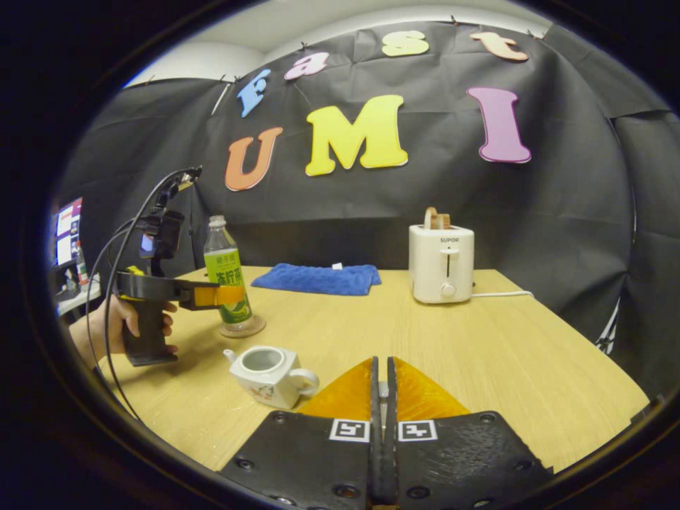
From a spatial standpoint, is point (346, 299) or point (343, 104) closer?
point (346, 299)

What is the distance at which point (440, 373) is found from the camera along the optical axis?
209 mm

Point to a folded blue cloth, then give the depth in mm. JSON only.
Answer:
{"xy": [316, 278], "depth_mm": 620}

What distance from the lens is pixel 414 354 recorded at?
0.856ft

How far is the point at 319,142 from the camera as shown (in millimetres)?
716

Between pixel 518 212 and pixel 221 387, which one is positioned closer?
pixel 221 387

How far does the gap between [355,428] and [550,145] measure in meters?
0.782

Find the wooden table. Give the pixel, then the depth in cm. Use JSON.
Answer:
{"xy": [497, 354], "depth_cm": 21.2}

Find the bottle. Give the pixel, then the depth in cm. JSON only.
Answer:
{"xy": [231, 278], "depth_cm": 30.8}

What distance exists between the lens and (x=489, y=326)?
290 millimetres

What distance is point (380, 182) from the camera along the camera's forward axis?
2.120 feet

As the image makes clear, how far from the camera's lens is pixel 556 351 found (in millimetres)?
165

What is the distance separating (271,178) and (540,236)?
0.952 m

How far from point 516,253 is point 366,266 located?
18.51 inches

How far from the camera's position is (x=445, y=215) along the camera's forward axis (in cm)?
45.5

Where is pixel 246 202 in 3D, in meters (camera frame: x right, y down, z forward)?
(-0.401, -0.247, 0.871)

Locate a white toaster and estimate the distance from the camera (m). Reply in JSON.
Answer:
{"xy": [442, 263], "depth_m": 0.394}

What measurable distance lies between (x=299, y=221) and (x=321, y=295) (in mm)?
352

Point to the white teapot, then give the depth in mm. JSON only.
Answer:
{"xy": [269, 372], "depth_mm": 168}

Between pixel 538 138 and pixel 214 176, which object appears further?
pixel 214 176

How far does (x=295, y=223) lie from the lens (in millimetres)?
783

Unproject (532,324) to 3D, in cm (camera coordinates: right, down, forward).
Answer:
(31.1, 13.2, 25.5)
